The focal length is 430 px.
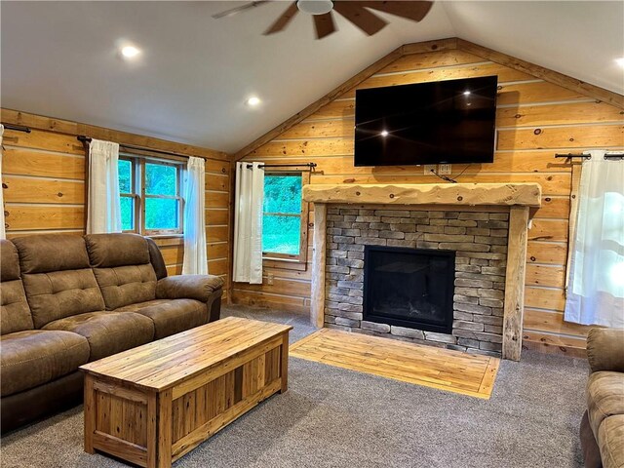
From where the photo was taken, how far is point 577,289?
12.7ft

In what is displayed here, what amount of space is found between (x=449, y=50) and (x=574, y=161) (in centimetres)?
163

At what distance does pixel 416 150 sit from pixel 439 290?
4.66ft

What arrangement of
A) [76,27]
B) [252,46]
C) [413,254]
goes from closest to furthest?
[76,27]
[252,46]
[413,254]

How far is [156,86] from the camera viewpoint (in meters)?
3.77

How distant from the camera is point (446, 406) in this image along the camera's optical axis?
9.56ft

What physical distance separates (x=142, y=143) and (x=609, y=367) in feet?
14.2

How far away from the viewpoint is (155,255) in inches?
162

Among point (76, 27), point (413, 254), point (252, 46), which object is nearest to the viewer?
point (76, 27)

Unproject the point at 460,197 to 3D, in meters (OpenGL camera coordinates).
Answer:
(1.34, 0.33, -3.87)

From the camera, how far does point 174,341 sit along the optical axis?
8.70 ft

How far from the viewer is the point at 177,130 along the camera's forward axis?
462 centimetres

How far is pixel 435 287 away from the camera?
432 centimetres

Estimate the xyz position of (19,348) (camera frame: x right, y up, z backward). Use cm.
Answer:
(-164, -64, -242)

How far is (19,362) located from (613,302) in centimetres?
443

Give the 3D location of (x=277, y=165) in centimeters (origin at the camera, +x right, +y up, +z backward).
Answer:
(-43, 85, -534)

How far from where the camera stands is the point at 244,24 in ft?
11.0

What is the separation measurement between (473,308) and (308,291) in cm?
196

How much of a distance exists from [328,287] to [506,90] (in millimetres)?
2684

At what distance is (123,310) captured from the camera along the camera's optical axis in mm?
3461

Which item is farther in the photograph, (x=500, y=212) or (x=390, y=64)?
(x=390, y=64)

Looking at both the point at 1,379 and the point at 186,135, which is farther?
the point at 186,135
